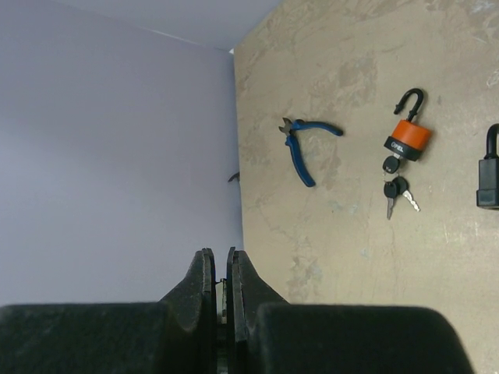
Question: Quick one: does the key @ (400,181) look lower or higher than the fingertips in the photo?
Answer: higher

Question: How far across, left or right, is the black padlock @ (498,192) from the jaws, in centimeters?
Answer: right: 26.0

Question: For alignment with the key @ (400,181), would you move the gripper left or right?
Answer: right

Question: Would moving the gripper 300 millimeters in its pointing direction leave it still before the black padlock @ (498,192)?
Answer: no

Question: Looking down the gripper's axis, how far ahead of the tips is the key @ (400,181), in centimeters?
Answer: 24.2

